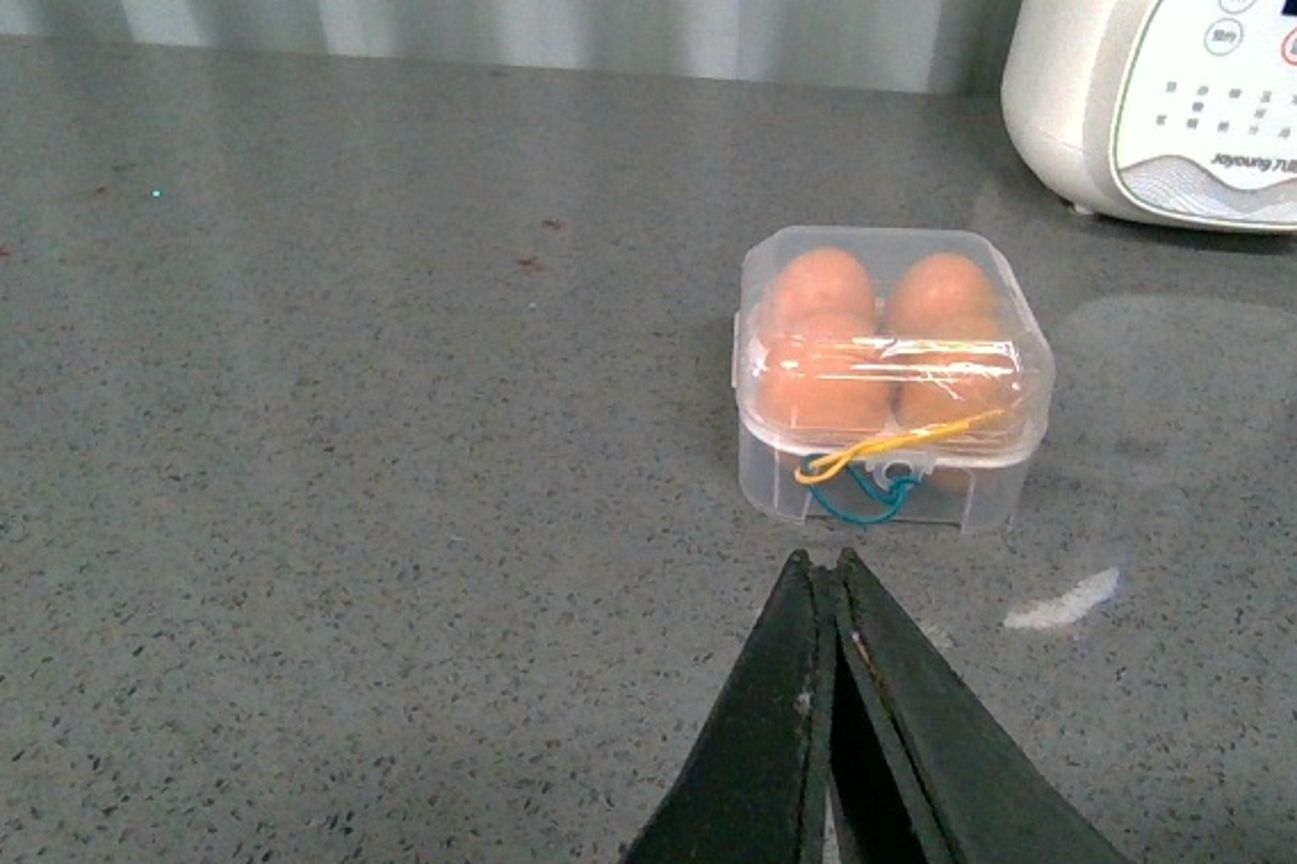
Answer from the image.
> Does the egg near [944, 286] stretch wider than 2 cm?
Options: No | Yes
Yes
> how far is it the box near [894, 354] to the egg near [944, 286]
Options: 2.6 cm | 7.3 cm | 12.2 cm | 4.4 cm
4.4 cm
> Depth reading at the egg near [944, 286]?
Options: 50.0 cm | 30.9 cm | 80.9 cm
30.9 cm
